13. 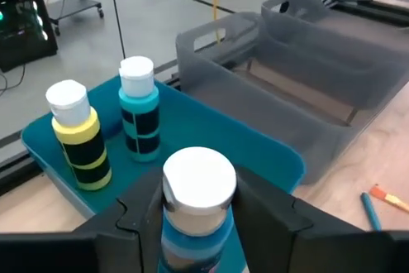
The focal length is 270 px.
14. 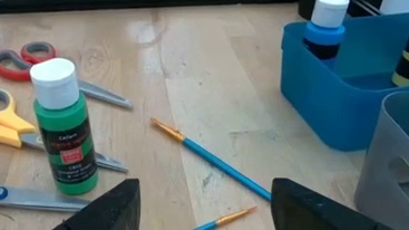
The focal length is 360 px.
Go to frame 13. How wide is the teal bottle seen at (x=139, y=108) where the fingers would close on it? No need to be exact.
It's about 31 mm across.
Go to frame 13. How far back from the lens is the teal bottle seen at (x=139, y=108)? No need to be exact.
It's roughly 216 mm from the lens.
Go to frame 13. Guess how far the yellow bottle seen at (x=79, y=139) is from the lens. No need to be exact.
That's 194 mm.
